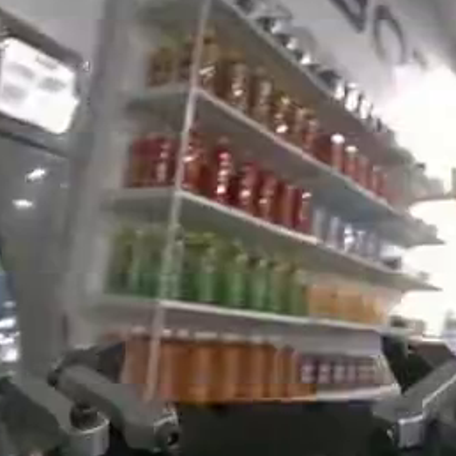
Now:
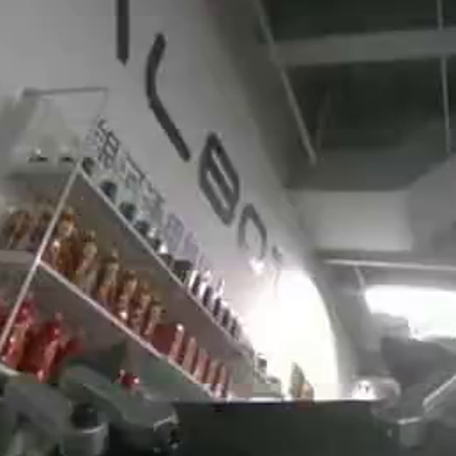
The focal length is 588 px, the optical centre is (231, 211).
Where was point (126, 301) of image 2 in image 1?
[281, 119]
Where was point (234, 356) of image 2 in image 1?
[393, 160]
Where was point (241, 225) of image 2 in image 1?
[375, 30]
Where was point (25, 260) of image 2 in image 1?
[179, 92]
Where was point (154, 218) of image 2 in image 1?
[288, 35]
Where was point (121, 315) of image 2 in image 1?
[280, 132]
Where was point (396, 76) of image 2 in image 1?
out of view
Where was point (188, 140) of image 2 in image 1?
out of view
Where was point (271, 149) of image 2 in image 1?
out of view
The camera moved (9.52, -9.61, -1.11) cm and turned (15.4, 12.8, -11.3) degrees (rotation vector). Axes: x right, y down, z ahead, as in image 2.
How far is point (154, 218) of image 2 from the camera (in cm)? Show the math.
In image 1: (288, 35)
Lens distortion: small
With the camera's turn undone = (288, 35) rotated by (-15.4, -12.8, 11.3) degrees = (173, 199)
Shift in x = 173 - 154 = 19 px
Pixels from centre = 173 - 231 = -58 px
Depth = (focal length * move right - pixels from centre * move ahead) / shift = (588 * 9.52 - (-58) * (-1.11)) / 19 = (5597.76 - 64.38) / 19 = 5533.38 / 19 = 291.2 cm
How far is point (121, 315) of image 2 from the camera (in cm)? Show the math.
In image 1: (280, 132)
Lens distortion: small
With the camera's turn undone = (280, 132) rotated by (-15.4, -12.8, 11.3) degrees = (147, 289)
Shift in x = 147 - 121 = 26 px
Pixels from centre = 147 - 231 = -84 px
Depth = (focal length * move right - pixels from centre * move ahead) / shift = (588 * 9.52 - (-84) * (-1.11)) / 26 = (5597.76 - 93.24) / 26 = 5504.52 / 26 = 211.7 cm
